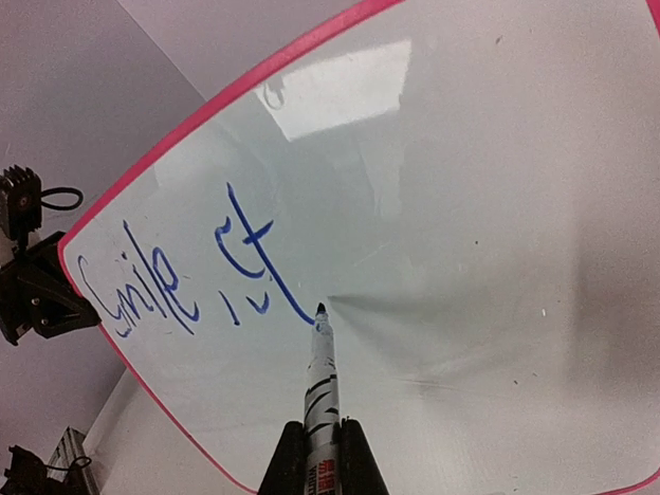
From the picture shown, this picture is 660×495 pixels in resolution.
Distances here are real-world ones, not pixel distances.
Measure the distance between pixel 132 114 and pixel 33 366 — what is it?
55.1 cm

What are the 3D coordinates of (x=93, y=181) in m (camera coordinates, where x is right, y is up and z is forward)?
(-0.467, 0.132, 0.611)

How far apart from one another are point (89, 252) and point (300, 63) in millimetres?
184

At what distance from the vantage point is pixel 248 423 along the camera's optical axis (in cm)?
22.7

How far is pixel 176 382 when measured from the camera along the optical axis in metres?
0.236

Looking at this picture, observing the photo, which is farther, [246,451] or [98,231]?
[246,451]

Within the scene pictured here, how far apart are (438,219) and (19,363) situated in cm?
76.1

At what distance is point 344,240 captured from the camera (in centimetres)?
14.4

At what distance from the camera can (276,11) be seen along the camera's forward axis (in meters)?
0.492

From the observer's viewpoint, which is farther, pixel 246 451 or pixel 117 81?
pixel 117 81

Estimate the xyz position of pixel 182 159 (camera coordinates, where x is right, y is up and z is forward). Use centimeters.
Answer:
(-6.5, 3.9, 14.9)

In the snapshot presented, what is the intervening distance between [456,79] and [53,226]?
72.4 centimetres

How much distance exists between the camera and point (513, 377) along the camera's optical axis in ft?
0.471

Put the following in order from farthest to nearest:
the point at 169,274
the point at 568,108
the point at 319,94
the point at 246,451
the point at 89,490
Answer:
the point at 89,490 > the point at 246,451 > the point at 169,274 > the point at 319,94 > the point at 568,108

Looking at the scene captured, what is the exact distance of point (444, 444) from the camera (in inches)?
6.90

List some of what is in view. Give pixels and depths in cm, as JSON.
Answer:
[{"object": "white marker", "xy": [323, 388], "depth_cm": 10.4}]

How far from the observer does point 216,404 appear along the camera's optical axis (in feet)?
0.753

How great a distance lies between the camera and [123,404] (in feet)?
1.837
